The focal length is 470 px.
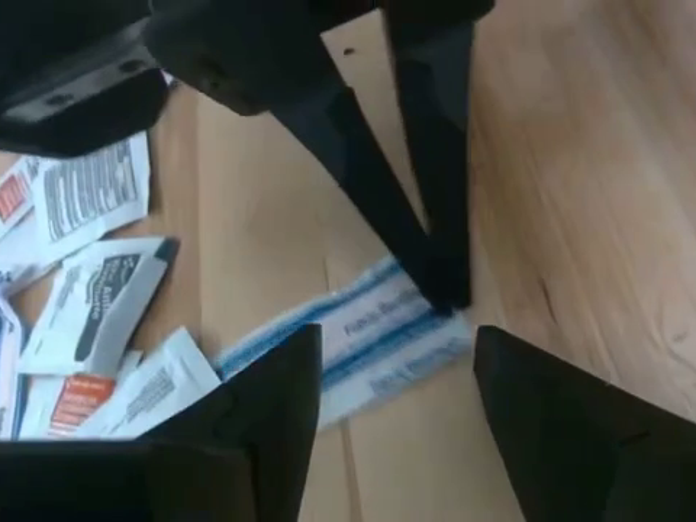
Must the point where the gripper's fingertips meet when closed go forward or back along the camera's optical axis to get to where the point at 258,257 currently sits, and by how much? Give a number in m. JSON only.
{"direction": "forward", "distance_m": 0.036}

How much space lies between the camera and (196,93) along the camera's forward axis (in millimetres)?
183

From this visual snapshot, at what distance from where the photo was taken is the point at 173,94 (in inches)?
7.43

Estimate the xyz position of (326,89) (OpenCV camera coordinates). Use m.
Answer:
(-0.004, -0.034, 0.094)

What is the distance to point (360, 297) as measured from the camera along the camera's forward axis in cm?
12.7

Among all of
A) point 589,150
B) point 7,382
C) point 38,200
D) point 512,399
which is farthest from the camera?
point 38,200

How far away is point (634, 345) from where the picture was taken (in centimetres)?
10.0

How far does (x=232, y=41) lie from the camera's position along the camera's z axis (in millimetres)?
89

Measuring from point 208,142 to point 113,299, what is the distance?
2.50 inches

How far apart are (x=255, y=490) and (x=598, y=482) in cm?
4.5

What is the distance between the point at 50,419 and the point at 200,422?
123mm

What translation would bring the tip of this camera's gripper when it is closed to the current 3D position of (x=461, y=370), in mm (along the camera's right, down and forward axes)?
(16, 9, 8)

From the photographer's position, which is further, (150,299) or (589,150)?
(150,299)

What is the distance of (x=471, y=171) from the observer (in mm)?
127

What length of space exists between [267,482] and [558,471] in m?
0.044

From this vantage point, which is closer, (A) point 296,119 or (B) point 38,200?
(A) point 296,119

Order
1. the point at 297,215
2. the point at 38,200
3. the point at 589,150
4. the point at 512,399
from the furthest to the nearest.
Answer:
the point at 38,200 > the point at 297,215 > the point at 589,150 > the point at 512,399

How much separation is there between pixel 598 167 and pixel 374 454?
0.090 metres

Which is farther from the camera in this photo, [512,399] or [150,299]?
[150,299]

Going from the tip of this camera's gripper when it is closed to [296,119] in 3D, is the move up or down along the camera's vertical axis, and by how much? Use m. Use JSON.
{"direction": "up", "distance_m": 0.048}

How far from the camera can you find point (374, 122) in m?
0.145

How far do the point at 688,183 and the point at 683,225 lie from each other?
0.034 feet

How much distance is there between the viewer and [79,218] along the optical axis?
0.180 m

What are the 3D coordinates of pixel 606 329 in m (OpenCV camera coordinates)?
(0.057, 0.015, 0.103)

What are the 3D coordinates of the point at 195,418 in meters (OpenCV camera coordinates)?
(-0.021, 0.021, 0.064)

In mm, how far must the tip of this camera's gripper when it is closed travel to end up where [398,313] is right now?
14

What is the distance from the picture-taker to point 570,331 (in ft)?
0.347
